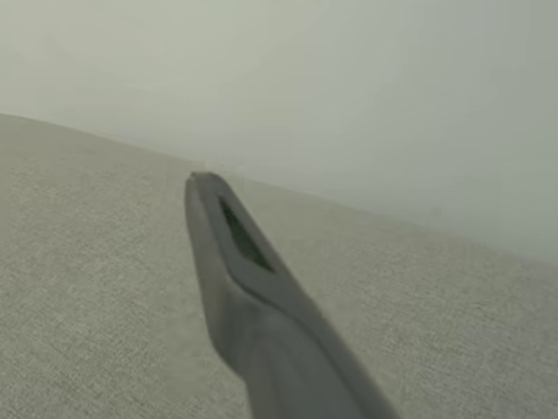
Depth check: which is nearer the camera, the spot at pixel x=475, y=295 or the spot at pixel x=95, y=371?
spot at pixel x=95, y=371
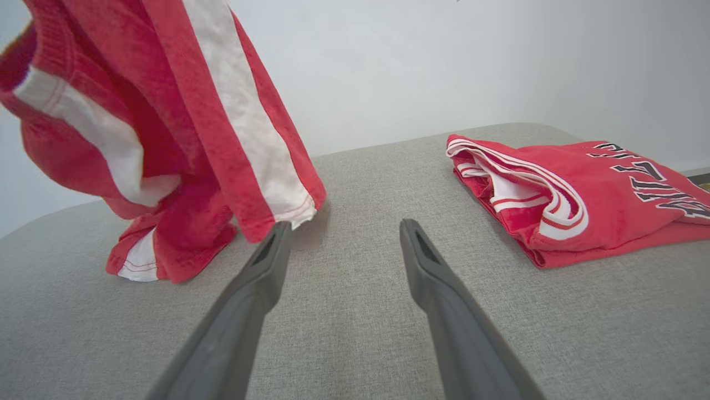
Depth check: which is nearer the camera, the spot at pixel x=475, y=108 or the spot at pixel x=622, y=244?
spot at pixel x=622, y=244
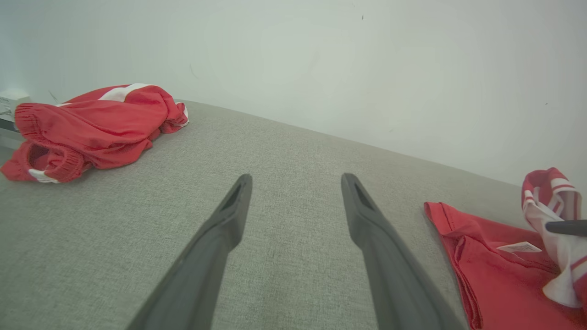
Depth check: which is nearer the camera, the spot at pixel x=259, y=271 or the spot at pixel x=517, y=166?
spot at pixel x=259, y=271
